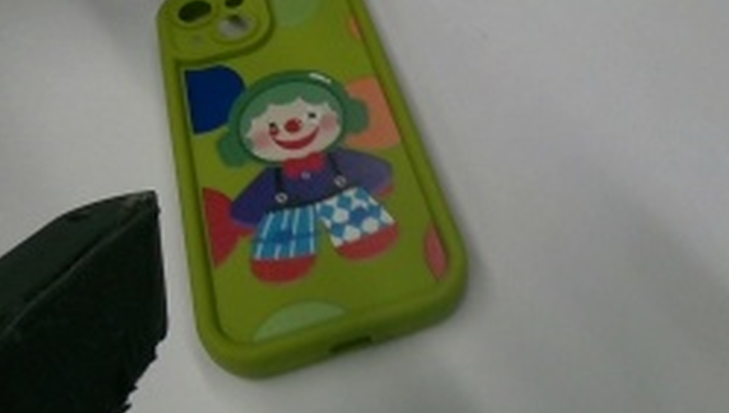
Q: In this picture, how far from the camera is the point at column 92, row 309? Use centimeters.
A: 7.4 centimeters from the camera.
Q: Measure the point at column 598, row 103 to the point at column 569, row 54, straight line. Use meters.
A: Just about 0.024 meters.
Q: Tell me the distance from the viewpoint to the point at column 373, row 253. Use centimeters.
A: 17.7 centimeters or so.
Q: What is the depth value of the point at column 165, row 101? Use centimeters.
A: Depth: 22.9 centimeters.
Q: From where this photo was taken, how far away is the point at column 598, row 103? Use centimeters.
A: Roughly 20.9 centimeters from the viewpoint.
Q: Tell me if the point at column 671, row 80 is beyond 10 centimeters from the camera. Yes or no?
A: Yes.
